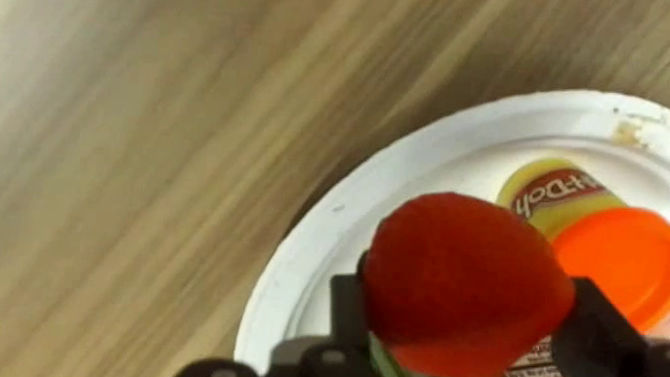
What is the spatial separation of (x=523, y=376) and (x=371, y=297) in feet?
0.331

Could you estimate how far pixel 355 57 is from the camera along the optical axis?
0.239 metres

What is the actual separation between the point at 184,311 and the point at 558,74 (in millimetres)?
162

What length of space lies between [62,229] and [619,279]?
7.38 inches

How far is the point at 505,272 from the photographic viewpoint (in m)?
0.151

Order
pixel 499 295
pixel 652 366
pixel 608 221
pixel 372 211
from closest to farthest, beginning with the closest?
pixel 652 366, pixel 499 295, pixel 608 221, pixel 372 211

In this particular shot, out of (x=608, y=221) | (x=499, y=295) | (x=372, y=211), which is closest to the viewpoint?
(x=499, y=295)

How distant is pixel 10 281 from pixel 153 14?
4.35 inches

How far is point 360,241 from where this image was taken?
0.263 metres

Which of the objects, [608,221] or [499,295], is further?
[608,221]

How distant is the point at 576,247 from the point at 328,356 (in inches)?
4.86

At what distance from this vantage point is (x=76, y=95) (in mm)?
231

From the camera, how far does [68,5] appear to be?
0.718 ft

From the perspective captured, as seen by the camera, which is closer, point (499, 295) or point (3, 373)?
point (499, 295)

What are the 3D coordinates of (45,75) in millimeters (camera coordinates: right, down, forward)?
(-91, -35, 226)

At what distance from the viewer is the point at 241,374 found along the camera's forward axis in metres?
0.117

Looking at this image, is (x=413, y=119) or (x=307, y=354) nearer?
(x=307, y=354)

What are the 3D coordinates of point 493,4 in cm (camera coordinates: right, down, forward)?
(5.2, -6.0, 23.9)

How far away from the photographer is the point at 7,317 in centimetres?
26.1

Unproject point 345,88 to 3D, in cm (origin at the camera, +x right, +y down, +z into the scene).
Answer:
(0.3, -3.4, 24.3)

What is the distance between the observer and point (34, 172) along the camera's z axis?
0.239 m

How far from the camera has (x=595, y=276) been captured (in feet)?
0.737
